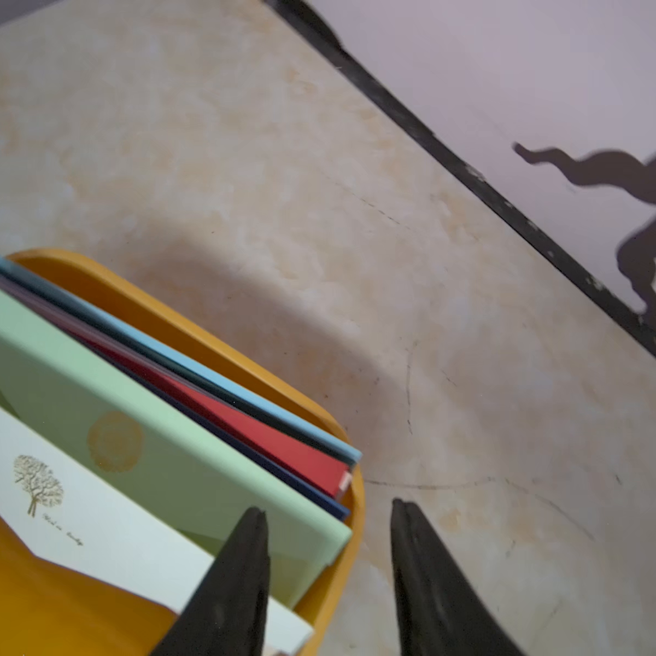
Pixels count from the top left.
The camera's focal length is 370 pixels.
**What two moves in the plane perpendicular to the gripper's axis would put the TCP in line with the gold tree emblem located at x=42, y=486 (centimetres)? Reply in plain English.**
Move the gripper 11.5 cm to the left and 3.4 cm down.

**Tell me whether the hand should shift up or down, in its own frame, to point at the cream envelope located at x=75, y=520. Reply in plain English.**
To aim directly at the cream envelope located at x=75, y=520, the end effector must shift, in its own frame, down.

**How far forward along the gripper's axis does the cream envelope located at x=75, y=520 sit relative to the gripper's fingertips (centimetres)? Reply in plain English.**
Around 3.3 cm to go.

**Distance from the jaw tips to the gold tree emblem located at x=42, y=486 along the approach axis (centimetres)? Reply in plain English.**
About 3.9 cm, forward only.

